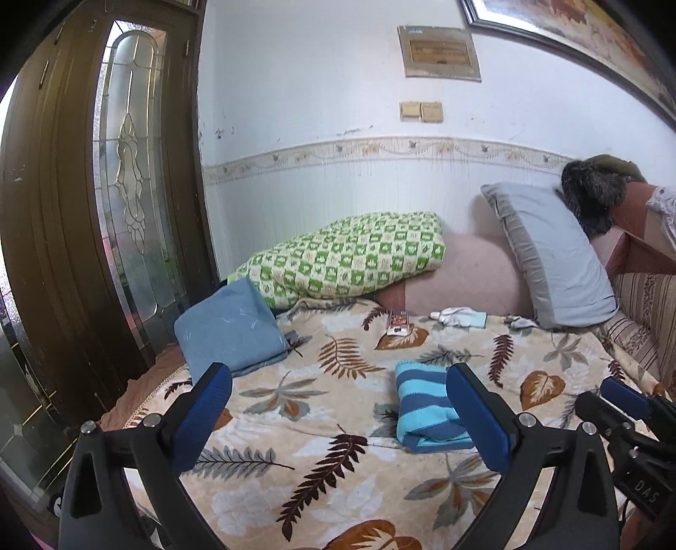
From the camera's point of view, which is nearer: the green checked pillow @ 347,254 or the spot at pixel 216,233?
When the green checked pillow @ 347,254 and the spot at pixel 216,233 are compared by distance to the camera, the closer is the green checked pillow @ 347,254.
Measure the folded blue cloth @ 228,330 to the small white-and-mint garment @ 459,317, straight line.
Between the folded blue cloth @ 228,330 and the small white-and-mint garment @ 459,317, the distance is 65.8 cm.
Estimate depth: the spot at pixel 246,136.
The camera is separated from the spot at pixel 246,136 by 104.5 cm.
How far from the camera would you say the folded blue cloth @ 228,330 is?
The folded blue cloth @ 228,330 sits 62.0 cm from the camera.
